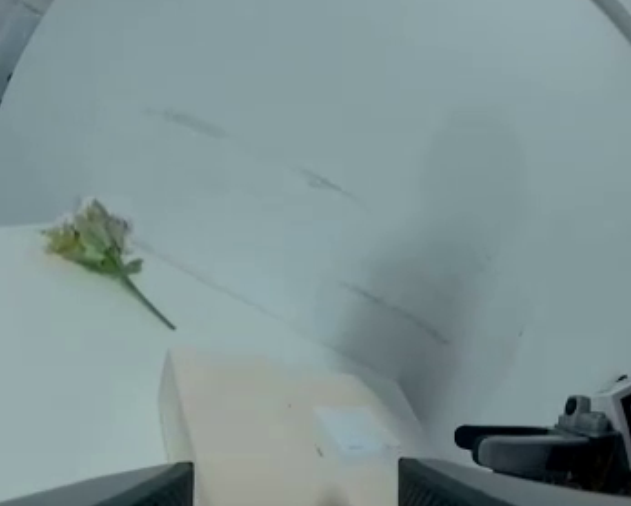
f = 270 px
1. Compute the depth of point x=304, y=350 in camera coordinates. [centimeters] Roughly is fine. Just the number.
49
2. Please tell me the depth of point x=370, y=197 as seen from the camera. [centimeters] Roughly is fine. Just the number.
56
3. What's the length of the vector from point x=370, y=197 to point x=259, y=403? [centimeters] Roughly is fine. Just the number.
46
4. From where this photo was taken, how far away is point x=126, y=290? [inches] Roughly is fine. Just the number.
14
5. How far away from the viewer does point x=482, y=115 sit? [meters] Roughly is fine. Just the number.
0.55
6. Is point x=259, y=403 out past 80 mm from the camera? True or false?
True
